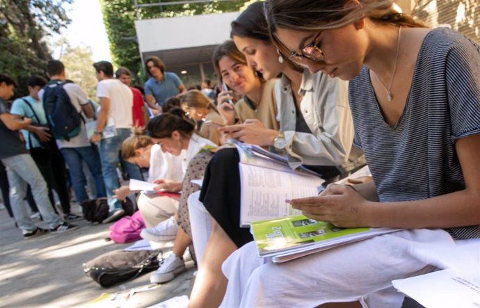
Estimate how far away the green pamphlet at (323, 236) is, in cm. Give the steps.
Endpoints: (258, 251), (397, 229)
Actual span ≈ 37.6 cm
Span in the image = sqrt((397 - 258)^2 + (251 - 229)^2) = 141 px
Focal length ≈ 380 px
Distance from the camera = focal length * actual span / span in the image = 380 * 37.6 / 141 = 101.3 cm
